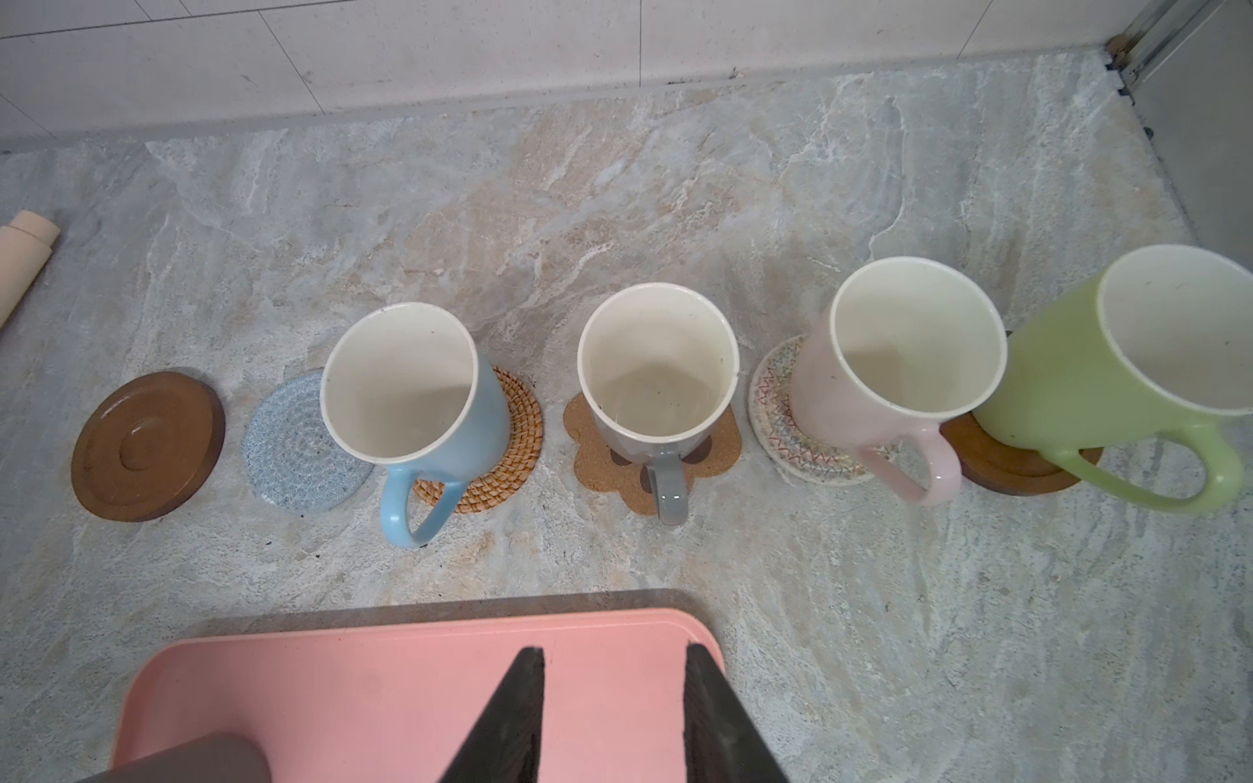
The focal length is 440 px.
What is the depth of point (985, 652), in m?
0.271
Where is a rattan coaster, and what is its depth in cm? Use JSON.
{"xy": [489, 491], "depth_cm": 31.6}
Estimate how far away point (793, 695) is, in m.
0.271
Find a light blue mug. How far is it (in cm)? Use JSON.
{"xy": [380, 406], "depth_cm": 25.9}
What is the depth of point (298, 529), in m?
0.325
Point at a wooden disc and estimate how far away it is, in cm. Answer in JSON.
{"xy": [150, 438], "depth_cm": 34.5}
